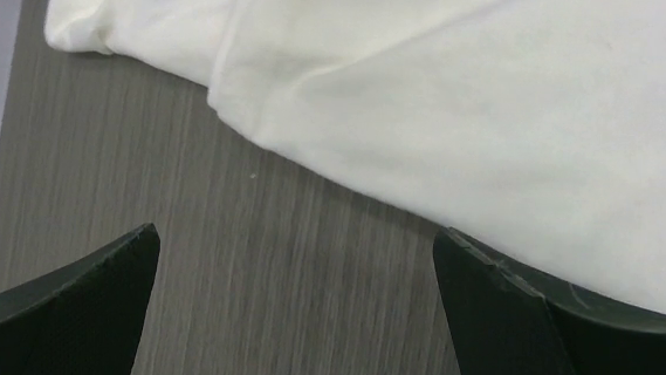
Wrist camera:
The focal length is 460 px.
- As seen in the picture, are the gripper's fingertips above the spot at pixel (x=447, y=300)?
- yes
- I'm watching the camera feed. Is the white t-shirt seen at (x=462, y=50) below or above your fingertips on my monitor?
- above
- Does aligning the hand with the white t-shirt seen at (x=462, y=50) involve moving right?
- yes
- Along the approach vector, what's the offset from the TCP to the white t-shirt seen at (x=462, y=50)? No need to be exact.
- 7 centimeters
